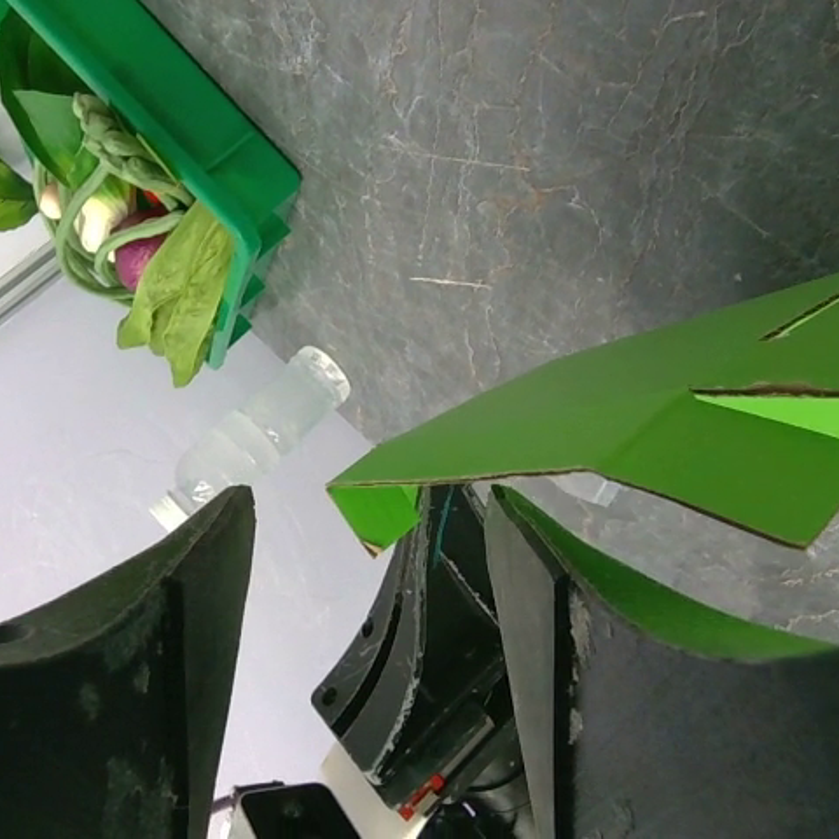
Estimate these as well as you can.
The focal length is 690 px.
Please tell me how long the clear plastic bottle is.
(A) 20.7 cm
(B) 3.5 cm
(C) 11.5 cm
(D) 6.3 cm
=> A
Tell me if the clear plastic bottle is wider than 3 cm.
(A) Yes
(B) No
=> A
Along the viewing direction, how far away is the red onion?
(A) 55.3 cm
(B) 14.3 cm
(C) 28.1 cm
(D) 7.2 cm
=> A
